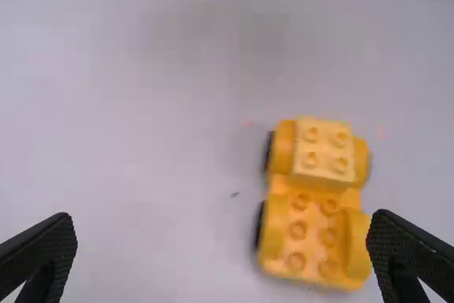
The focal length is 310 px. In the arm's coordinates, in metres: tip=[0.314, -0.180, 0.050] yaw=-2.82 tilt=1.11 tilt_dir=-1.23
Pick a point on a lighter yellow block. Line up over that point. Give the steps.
Lighter yellow block: pixel (324, 153)
Spot straight below the gripper: (229, 278)
Offset right in the picture: about 0.052 m
Offset up in the picture: about 0.053 m
Picture right, in the arm's axes = (cos(yaw), sin(yaw)) = (cos(-2.82), sin(-2.82)) = (-0.949, -0.316)
Picture up, in the arm's axes = (-sin(yaw), cos(yaw)) = (0.316, -0.949)
Move = offset right * picture right + offset up * picture up = 0.052 * (-0.949, -0.316) + 0.053 * (0.316, -0.949) = (-0.033, -0.067) m
Goal = tip + move = (0.314, -0.180) + (-0.033, -0.067) = (0.281, -0.247) m
Distance to move = sqrt((-0.033)^2 + (-0.067)^2) = 0.075 m
Already lined up (within 0.02 m)? 0.075 >= 0.02, so no
